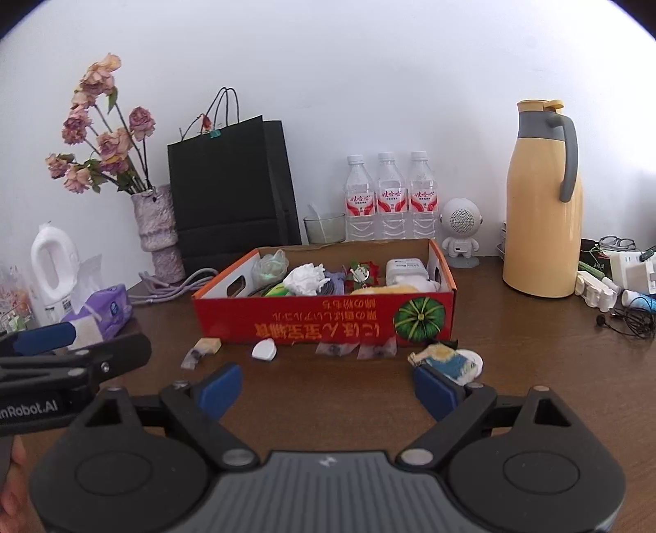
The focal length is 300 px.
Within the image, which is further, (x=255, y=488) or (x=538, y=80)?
(x=538, y=80)

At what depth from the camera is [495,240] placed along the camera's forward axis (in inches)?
23.10

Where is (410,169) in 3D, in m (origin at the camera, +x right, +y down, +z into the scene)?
(0.160, -0.249, 0.549)

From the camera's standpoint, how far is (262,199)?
536mm

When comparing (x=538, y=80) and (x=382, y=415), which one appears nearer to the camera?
(x=382, y=415)

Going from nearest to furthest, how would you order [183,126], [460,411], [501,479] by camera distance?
[501,479] → [460,411] → [183,126]

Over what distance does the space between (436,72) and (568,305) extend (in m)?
0.500

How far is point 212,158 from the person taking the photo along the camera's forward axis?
53.1cm

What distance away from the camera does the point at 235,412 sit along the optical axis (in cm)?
27.5

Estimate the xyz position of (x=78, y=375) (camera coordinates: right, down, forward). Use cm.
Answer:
(-10.3, 3.3, 9.1)

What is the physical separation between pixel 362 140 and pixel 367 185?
4.16 inches

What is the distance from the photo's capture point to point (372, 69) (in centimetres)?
48.9

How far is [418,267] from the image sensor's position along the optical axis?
0.448 metres

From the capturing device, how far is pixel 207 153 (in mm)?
529

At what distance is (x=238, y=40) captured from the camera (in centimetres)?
49.6

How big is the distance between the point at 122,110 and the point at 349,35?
647 mm

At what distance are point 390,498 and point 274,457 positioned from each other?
0.082 ft

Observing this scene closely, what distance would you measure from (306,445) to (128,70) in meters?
1.002

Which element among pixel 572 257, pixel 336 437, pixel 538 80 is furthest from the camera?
pixel 538 80

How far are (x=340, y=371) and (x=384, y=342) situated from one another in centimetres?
6.4

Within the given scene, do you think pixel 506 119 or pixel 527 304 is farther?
pixel 506 119

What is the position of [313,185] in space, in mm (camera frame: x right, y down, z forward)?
(-31, -236, 621)

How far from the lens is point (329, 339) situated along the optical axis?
0.358 meters
